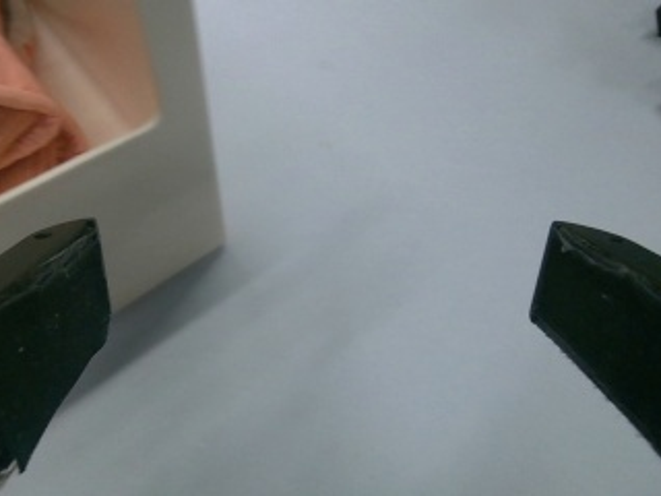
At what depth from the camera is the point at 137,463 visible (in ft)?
0.53

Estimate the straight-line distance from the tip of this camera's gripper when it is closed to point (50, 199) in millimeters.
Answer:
80

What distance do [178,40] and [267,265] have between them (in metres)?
0.11

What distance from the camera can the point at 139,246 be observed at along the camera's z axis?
6.48 inches

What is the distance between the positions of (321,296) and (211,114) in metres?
0.12

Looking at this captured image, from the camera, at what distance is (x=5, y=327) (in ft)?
0.20

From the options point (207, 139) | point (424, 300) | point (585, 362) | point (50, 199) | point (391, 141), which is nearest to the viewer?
point (585, 362)

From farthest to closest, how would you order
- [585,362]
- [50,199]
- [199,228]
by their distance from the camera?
[199,228]
[50,199]
[585,362]

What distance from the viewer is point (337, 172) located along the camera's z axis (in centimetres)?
24.3

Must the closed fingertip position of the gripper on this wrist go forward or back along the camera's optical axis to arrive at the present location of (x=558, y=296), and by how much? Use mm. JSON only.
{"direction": "back", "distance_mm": 23}

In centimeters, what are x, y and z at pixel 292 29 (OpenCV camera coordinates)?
(-2.6, -14.5, 29.7)

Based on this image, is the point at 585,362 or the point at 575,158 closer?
the point at 585,362

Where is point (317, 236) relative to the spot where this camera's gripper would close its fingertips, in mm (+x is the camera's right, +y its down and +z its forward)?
(-7, -8, 109)

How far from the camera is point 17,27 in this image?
21.8 cm

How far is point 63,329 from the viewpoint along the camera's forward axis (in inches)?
2.88

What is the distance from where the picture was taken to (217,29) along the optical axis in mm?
287

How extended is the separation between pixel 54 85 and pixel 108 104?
34mm

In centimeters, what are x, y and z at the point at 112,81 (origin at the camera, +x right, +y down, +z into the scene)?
(-11.8, -9.0, 23.3)

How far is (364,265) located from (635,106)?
0.22 metres

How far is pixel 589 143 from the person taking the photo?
0.28m

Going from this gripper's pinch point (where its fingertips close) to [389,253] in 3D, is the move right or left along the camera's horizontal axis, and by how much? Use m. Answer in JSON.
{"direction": "right", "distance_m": 0.028}

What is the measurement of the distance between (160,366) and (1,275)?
125 millimetres

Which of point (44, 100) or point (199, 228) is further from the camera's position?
point (199, 228)

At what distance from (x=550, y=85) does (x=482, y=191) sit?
10.9 cm

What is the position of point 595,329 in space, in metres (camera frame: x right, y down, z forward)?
(0.046, 0.014, 0.082)

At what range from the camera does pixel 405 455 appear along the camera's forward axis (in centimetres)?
17.8

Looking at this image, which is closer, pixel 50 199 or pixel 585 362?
pixel 585 362
